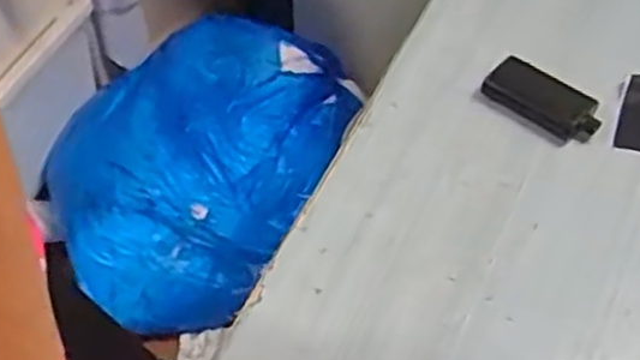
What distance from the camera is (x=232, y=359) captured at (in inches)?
21.82

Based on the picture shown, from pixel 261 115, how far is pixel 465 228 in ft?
2.32

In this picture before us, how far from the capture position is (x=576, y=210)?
2.123ft

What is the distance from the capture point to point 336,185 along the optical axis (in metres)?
0.65

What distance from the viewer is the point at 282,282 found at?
23.46 inches

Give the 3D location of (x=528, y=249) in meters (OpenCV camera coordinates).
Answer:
(0.155, 0.051, 0.627)

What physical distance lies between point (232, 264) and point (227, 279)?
0.03 m

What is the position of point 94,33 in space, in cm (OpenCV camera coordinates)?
(-41.9, -27.3, 159.3)

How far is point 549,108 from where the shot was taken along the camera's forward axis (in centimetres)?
70.5

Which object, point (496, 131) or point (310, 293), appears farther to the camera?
point (496, 131)

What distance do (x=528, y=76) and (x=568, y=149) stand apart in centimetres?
7.7

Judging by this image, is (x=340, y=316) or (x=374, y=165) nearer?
(x=340, y=316)

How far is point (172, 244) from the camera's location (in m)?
1.31

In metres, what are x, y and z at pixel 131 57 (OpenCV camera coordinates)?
(-0.353, -0.230, 1.603)

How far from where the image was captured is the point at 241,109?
1.31 meters

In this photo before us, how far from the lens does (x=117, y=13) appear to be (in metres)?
1.57

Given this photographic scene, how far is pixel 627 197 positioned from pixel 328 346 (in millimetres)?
265

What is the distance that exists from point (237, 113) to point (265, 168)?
0.313 ft

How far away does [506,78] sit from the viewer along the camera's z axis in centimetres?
72.4

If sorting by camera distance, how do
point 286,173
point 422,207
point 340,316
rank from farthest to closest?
point 286,173 > point 422,207 > point 340,316

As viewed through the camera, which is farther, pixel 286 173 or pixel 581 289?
pixel 286 173

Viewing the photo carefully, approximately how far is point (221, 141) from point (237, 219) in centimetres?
12.3

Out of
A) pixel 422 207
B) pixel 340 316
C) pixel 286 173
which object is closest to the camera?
pixel 340 316
